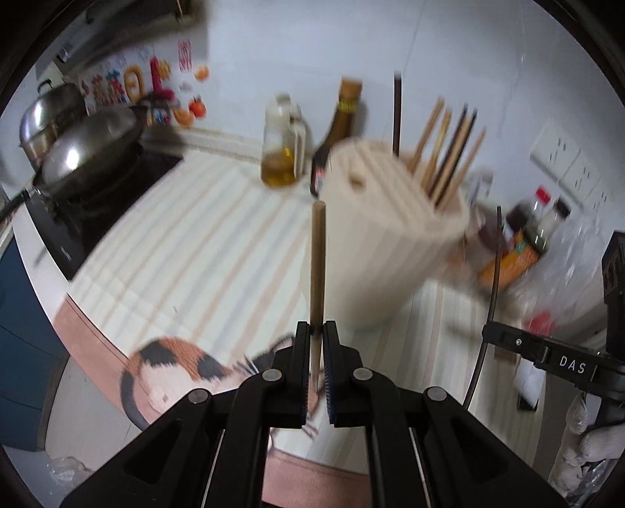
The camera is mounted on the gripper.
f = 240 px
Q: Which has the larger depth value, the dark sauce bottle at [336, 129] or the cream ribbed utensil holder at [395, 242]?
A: the dark sauce bottle
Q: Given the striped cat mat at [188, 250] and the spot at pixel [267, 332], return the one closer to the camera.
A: the spot at pixel [267, 332]
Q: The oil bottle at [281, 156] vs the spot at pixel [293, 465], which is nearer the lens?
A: the spot at pixel [293, 465]
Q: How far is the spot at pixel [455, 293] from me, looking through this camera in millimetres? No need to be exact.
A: 384 millimetres
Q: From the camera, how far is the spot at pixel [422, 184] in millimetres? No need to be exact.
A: 222 millimetres
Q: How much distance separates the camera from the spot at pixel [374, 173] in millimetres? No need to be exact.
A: 200 millimetres
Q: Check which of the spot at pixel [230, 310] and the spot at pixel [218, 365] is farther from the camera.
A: the spot at pixel [230, 310]
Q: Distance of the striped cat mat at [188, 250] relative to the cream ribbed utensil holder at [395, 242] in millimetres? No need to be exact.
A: 329 millimetres
